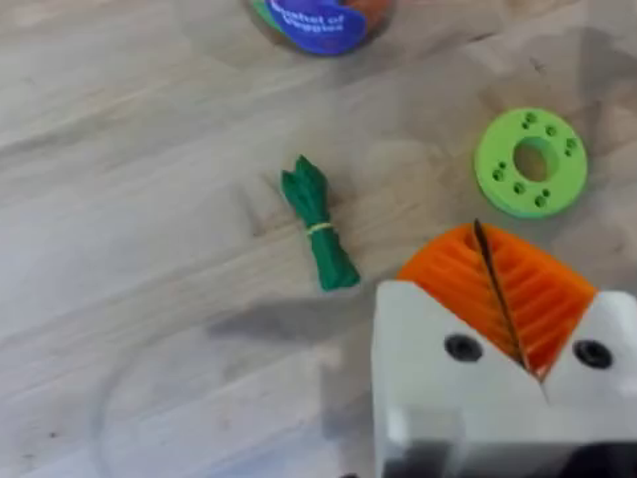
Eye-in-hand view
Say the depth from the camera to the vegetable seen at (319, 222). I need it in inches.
Depth: 14.3 in.
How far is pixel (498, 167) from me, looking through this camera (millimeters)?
The camera is 389 mm from pixel (498, 167).
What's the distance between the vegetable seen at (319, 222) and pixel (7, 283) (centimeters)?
Around 23.4 cm.
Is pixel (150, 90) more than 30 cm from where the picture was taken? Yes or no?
Yes.
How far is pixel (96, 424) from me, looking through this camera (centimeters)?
It's roughly 34.6 cm from the lens.
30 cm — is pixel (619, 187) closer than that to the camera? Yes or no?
No.
